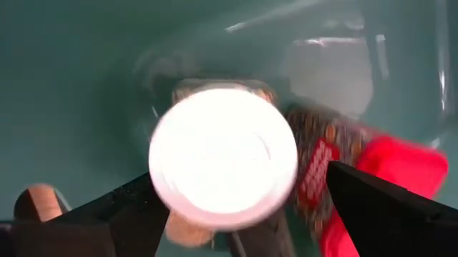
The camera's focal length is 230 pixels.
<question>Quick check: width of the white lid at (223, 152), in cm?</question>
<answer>4.4cm</answer>
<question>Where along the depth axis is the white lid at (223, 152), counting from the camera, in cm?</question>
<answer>6.7cm</answer>
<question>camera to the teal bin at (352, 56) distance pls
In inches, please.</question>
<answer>6.5in</answer>
